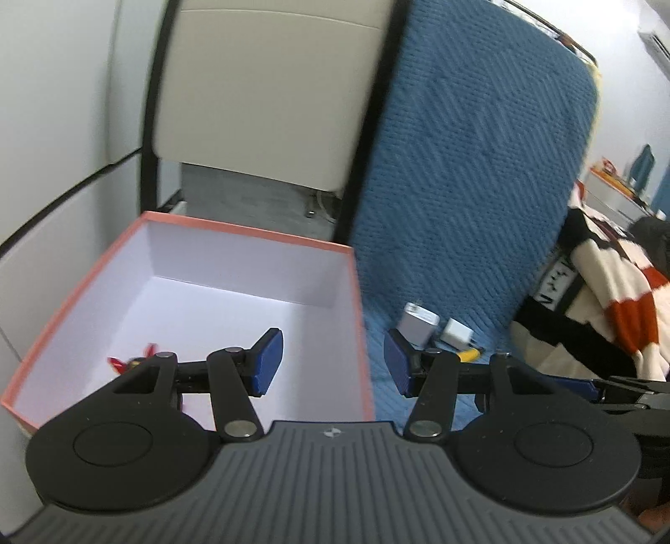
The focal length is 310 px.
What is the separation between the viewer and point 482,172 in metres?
0.406

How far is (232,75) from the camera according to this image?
0.353 metres

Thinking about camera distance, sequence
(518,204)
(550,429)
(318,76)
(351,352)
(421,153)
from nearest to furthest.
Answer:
1. (550,429)
2. (351,352)
3. (318,76)
4. (421,153)
5. (518,204)

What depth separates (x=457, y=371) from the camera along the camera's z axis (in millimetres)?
89

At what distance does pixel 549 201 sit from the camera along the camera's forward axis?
421 millimetres

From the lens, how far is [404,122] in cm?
36.8

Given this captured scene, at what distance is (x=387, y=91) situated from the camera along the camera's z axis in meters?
0.352

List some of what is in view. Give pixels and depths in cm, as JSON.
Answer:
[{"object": "pink box", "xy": [249, 233], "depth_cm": 42.2}]

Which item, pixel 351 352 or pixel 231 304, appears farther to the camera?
pixel 231 304

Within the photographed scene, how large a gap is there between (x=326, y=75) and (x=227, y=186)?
4.829 ft

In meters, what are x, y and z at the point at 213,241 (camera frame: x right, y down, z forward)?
(-0.172, -0.030, 0.424)

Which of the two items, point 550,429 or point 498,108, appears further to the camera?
point 498,108

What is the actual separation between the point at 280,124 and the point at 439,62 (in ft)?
0.740

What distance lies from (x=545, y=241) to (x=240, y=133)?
51.0 centimetres

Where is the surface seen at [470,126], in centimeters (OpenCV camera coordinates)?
(18.4, -18.6, 37.3)

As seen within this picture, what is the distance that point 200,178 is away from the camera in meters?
1.675

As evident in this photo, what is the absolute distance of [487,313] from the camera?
0.521 m

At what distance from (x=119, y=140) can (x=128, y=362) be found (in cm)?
44.2
